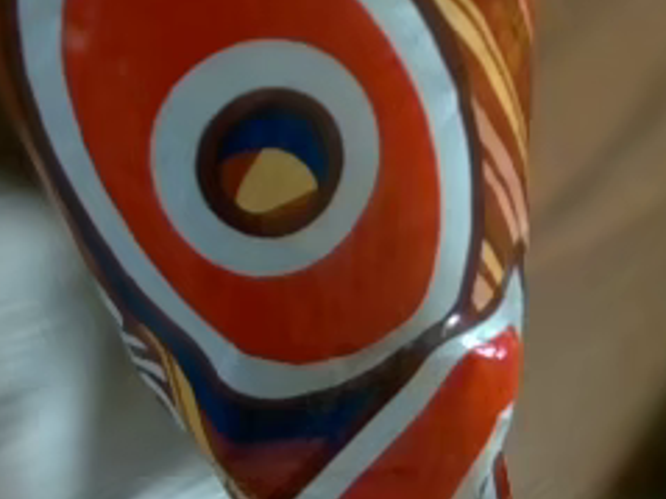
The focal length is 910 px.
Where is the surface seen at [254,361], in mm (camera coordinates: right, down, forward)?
(-5, 7, 61)

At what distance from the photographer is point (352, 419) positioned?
63 millimetres

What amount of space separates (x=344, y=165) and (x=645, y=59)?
0.287 ft

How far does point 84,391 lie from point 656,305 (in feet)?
0.332

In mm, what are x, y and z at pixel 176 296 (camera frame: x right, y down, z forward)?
(-10, 3, 60)

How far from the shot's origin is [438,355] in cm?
6.2

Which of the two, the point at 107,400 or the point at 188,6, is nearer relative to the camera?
the point at 188,6

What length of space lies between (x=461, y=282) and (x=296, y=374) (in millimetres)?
13

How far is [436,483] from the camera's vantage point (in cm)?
6.5

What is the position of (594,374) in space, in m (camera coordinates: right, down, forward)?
(0.048, 0.023, 0.163)

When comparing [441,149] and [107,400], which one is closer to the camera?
[441,149]

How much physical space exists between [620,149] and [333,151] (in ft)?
0.298

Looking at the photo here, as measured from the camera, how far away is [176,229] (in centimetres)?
5.8

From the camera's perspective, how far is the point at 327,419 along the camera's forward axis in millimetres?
62

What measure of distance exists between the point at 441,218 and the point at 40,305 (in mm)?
61

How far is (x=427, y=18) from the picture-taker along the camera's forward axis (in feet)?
0.190

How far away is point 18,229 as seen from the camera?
10.0cm

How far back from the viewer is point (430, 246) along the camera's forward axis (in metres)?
0.061

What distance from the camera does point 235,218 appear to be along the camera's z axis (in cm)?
5.8

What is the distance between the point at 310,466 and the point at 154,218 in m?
0.020
